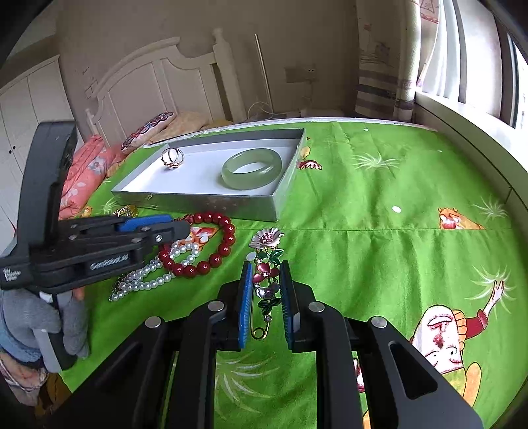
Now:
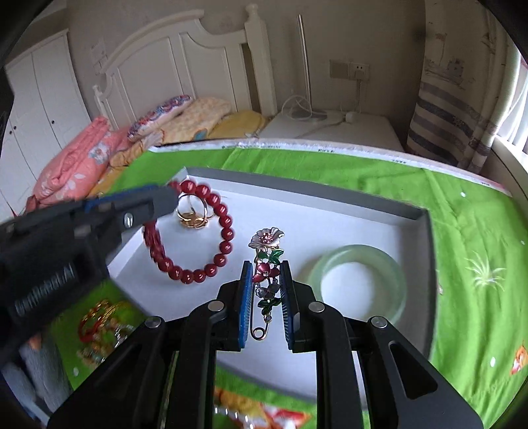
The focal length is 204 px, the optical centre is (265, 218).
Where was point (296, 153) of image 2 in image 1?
[238, 129]
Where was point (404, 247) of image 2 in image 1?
[292, 153]
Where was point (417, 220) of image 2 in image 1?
[301, 137]
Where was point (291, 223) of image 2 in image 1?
[225, 155]
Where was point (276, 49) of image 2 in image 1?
[240, 65]
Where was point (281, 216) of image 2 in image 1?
[220, 154]
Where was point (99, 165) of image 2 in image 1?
[97, 175]
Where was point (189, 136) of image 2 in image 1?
hidden
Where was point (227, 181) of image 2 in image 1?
[192, 145]
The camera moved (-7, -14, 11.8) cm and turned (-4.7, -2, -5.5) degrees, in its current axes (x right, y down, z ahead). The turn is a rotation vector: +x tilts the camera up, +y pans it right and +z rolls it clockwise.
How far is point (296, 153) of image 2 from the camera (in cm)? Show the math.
In image 1: (238, 129)
Lens distortion: too large to triangulate
Estimated depth ≈ 29.0 cm
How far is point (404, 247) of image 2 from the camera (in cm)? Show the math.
In image 1: (292, 153)
Lens distortion: too large to triangulate
Estimated depth ≈ 15.7 cm
